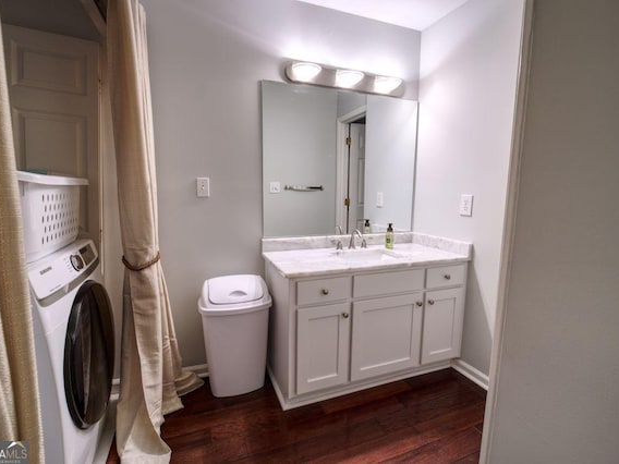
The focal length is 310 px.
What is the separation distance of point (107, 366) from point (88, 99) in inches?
52.8

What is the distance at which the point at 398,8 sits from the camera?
6.78ft

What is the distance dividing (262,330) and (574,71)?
5.58 feet

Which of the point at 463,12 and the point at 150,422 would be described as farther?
the point at 463,12

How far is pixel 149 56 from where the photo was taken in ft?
5.71

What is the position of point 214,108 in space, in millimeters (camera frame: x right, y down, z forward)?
(-582, -754, 1890)

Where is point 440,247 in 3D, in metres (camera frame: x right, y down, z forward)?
(0.95, 0.11, 2.24)

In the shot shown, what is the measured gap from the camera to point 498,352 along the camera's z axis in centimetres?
77

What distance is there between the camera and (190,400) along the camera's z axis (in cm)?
180

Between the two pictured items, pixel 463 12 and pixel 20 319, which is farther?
pixel 463 12

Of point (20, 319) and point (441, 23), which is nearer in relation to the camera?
point (20, 319)

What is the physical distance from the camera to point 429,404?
1.80 meters

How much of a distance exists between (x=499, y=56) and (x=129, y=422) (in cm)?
274

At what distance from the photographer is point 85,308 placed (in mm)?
1272

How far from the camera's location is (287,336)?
165 cm

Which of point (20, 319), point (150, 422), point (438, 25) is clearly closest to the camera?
point (20, 319)

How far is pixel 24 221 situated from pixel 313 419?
5.06ft

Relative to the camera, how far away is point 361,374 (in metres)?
1.83

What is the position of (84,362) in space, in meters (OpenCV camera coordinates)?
(-0.94, 0.54, 1.29)

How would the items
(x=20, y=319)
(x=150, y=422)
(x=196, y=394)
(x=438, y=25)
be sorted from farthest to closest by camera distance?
(x=438, y=25) → (x=196, y=394) → (x=150, y=422) → (x=20, y=319)

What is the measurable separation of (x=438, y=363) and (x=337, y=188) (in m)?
1.40

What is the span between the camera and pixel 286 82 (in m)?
2.03

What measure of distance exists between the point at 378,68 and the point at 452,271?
1.54 meters
